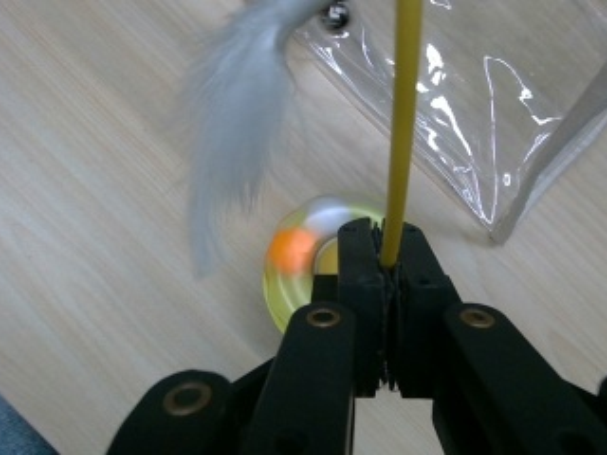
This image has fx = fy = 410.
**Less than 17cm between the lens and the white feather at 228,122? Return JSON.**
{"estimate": false}

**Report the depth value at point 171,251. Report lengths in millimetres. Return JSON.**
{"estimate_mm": 257}

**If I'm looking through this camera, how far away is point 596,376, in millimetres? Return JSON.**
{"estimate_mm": 259}

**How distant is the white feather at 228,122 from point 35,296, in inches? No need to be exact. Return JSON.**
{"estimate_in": 6}

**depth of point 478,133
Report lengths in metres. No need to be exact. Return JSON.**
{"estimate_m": 0.28}

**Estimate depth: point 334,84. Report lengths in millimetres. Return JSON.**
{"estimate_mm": 275}

